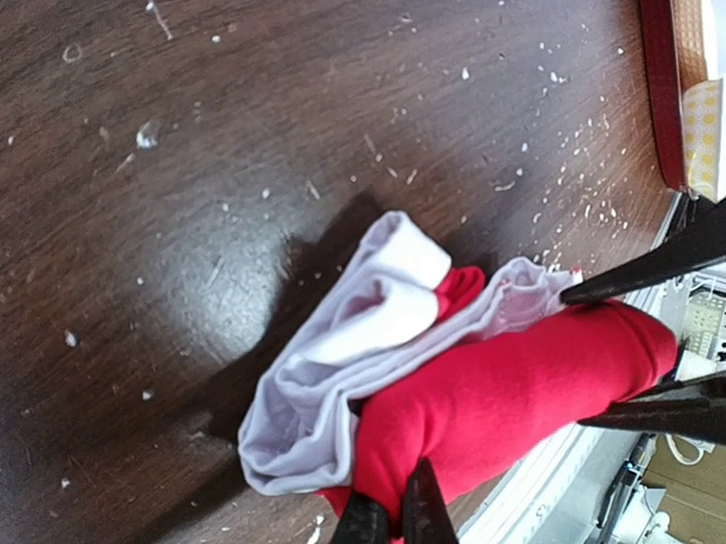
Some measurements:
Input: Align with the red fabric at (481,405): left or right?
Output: Right
